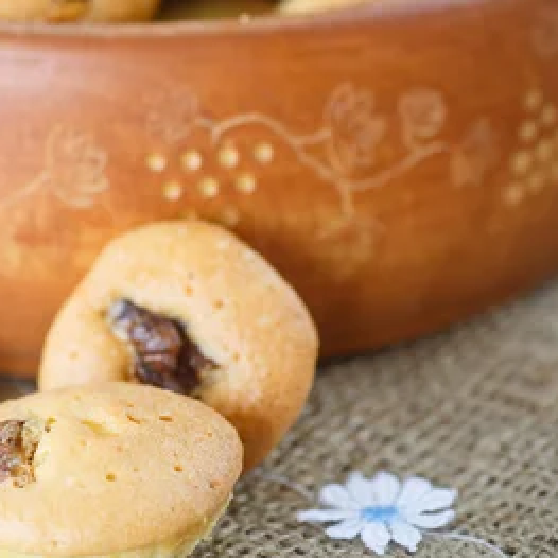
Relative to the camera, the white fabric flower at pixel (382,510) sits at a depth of 44.1 cm.
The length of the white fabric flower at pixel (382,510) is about 3.0 cm.
